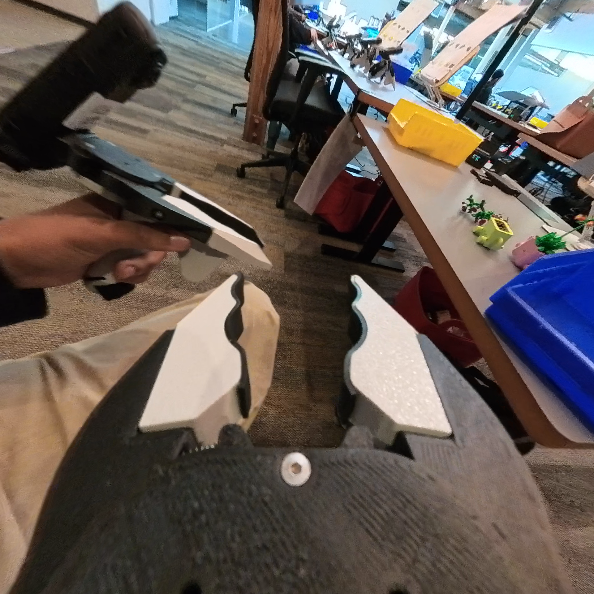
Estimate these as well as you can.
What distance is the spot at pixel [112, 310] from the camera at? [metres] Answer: 0.903
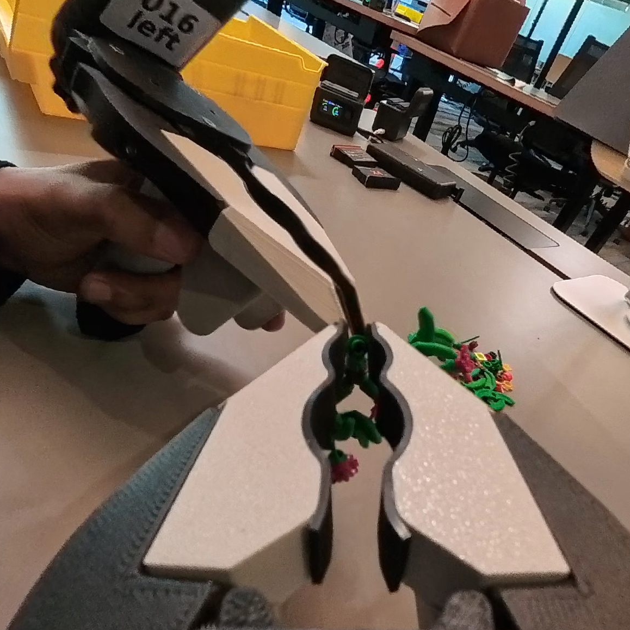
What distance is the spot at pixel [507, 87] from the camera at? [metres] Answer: 1.763
